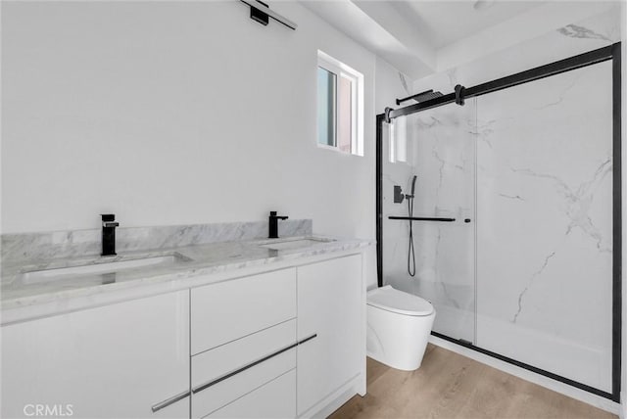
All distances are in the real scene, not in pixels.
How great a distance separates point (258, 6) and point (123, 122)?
3.21 feet

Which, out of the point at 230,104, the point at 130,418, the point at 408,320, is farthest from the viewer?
the point at 408,320

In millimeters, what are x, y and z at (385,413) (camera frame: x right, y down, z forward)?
(386, 1094, 1537)

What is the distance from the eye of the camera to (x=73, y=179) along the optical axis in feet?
3.61

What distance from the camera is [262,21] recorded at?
1.64m

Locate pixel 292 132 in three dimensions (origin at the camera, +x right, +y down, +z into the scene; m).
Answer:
(-0.13, -0.49, 1.84)

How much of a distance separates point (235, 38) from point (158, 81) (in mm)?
519

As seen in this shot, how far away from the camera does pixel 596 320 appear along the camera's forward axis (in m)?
1.79

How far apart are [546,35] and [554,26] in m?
0.07

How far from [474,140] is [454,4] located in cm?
101

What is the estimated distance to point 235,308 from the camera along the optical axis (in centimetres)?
102

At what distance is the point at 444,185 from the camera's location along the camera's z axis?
2.27 metres

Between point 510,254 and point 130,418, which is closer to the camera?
point 130,418

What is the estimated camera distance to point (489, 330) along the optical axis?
2145 millimetres

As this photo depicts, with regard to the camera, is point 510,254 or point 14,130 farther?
point 510,254

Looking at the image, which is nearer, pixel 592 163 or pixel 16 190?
pixel 16 190

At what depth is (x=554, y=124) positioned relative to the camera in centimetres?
200

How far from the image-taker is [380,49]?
236 cm

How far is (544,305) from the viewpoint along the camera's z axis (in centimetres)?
200

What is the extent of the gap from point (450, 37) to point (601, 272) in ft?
6.96

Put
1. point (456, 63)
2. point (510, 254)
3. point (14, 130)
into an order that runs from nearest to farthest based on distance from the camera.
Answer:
point (14, 130) < point (510, 254) < point (456, 63)

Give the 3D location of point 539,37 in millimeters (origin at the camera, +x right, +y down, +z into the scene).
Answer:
(1684, -1282, 2141)

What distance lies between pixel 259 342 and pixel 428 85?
2749mm
